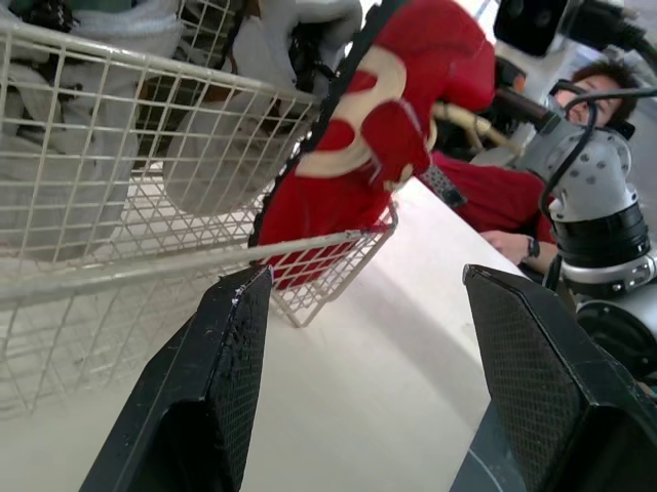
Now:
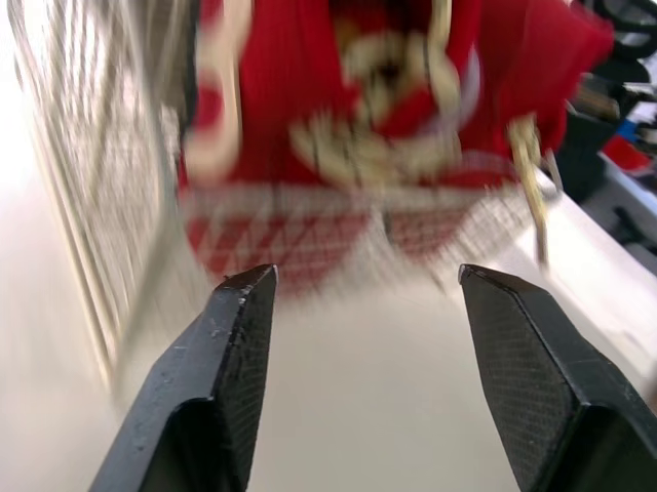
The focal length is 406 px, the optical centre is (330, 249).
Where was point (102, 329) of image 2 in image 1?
out of view
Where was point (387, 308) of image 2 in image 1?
hidden
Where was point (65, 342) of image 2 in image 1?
out of view
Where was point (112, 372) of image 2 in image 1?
out of view
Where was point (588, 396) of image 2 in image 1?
on the gripper
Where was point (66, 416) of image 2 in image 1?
out of view
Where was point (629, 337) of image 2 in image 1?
hidden
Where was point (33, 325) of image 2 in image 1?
out of view
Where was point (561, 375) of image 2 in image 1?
on the gripper
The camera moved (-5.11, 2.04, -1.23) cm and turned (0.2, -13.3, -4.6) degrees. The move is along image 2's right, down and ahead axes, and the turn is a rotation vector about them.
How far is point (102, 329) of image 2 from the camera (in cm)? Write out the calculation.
Same point in image 1: out of view, so can't triangulate
Depth by eye ≈ 16.7 cm
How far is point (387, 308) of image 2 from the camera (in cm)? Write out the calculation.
Same point in image 1: hidden, so can't triangulate
Depth by eye ≈ 26.4 cm
